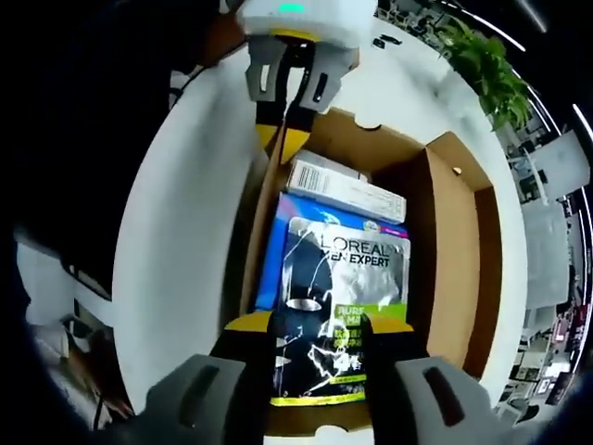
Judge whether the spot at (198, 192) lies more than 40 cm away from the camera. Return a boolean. false
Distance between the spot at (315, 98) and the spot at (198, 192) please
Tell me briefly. 16.8 cm or so.
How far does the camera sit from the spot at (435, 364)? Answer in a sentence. Its depth is about 4.9 cm.
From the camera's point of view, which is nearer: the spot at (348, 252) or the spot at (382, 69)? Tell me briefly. The spot at (348, 252), by the look of it.
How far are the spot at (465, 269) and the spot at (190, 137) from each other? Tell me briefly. 40.2 cm
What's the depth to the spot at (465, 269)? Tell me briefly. Around 17.7 cm.
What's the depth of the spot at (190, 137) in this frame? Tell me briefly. Maybe 21.9 cm.
